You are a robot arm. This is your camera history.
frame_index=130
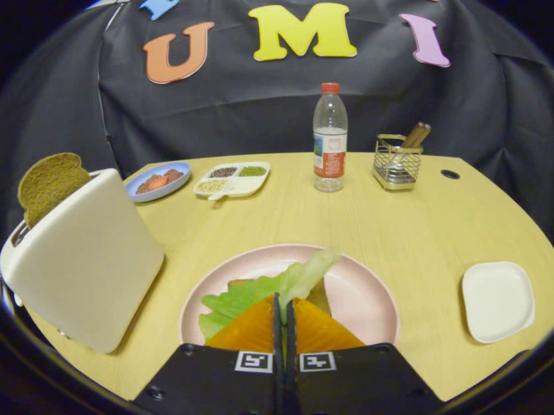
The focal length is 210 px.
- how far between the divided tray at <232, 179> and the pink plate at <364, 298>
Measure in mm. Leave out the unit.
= 386
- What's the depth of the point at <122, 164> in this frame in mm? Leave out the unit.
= 795
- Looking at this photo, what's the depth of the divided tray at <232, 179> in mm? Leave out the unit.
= 469
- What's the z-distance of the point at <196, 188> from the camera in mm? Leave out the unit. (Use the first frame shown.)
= 448
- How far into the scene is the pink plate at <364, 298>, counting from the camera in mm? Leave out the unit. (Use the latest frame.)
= 183
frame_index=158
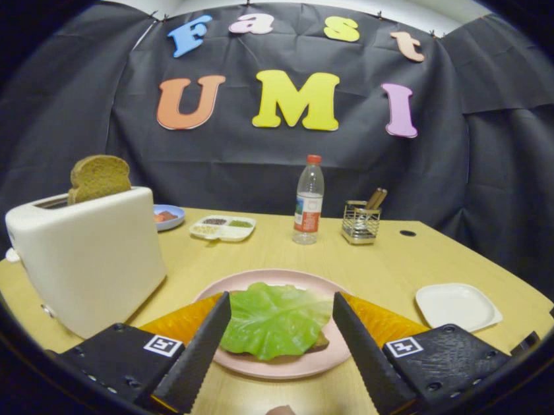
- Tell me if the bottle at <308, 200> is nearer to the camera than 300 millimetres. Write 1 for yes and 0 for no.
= 0
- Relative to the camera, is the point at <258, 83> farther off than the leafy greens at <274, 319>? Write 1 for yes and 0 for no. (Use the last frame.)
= 1
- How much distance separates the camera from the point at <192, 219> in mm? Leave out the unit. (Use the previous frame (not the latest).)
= 370
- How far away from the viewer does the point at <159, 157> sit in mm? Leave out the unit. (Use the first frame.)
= 779
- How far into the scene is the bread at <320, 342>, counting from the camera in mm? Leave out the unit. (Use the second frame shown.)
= 168
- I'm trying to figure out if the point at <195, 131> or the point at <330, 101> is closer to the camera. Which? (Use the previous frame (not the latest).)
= point at <330, 101>
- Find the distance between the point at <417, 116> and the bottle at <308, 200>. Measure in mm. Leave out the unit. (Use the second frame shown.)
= 788
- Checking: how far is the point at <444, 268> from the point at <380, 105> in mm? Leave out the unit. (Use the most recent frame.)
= 803
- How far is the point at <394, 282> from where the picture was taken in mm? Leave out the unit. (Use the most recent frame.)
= 313
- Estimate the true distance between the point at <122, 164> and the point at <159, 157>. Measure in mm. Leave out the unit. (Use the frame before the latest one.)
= 249
